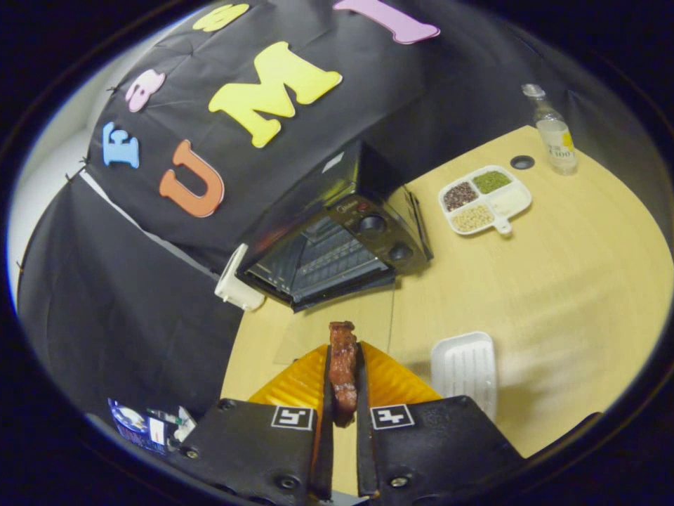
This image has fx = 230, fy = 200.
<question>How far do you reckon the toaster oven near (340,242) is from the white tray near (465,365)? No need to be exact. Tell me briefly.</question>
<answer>The distance is about 40 centimeters.</answer>
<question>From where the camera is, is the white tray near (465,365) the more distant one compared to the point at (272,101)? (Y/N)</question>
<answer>N</answer>
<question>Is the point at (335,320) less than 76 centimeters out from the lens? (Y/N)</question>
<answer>Y</answer>
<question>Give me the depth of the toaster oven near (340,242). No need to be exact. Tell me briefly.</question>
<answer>The toaster oven near (340,242) sits about 53 centimeters away.</answer>
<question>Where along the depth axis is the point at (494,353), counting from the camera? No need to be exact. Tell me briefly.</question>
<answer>It's roughly 19 centimeters from the lens.</answer>
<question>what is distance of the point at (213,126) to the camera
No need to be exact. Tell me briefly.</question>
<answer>Estimated at 54 centimeters.</answer>
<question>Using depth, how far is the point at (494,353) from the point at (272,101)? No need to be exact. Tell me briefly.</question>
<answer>It comes to 80 centimeters.</answer>
